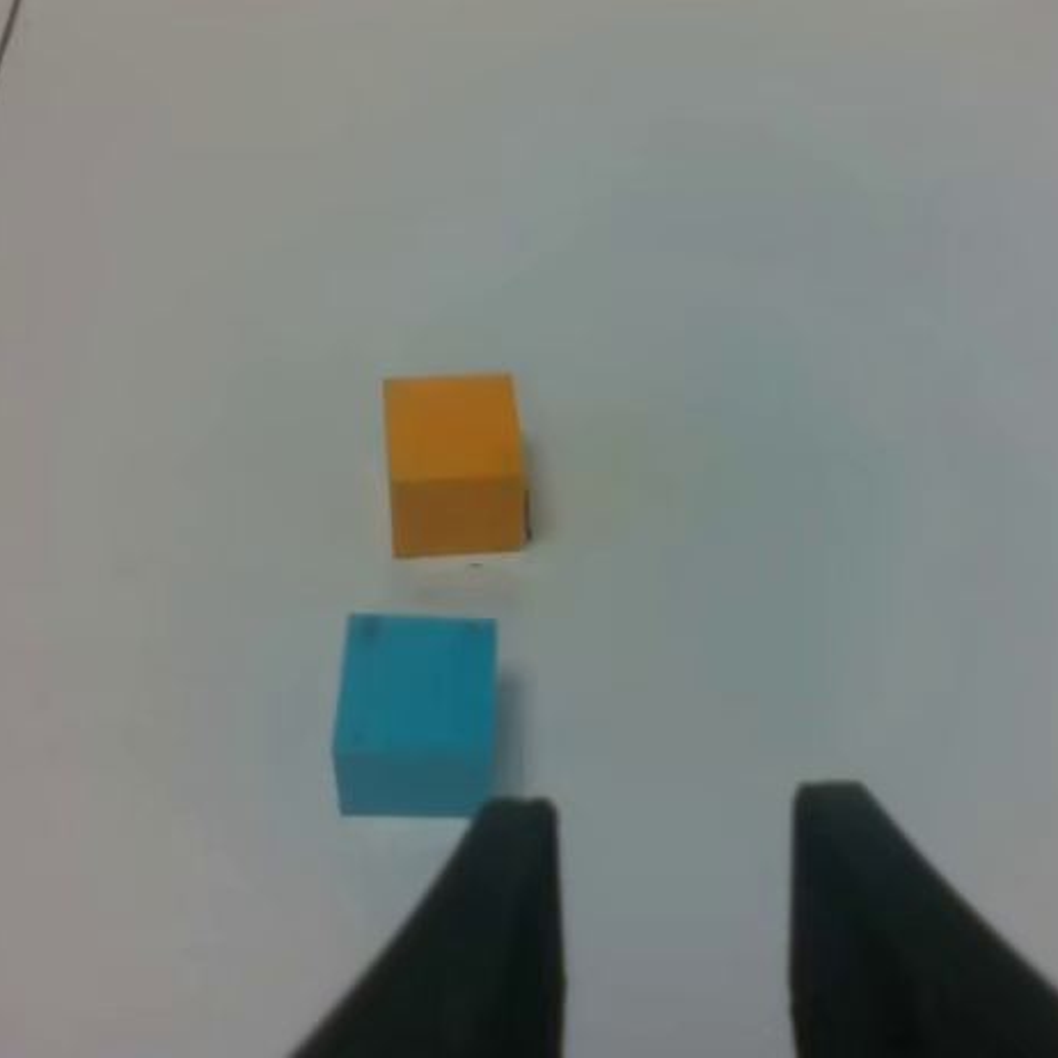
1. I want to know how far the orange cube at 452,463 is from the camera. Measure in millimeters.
404 mm
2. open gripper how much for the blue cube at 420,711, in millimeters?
40 mm
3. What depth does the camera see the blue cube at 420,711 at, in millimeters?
358 mm
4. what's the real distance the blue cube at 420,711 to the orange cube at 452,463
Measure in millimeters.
81 mm
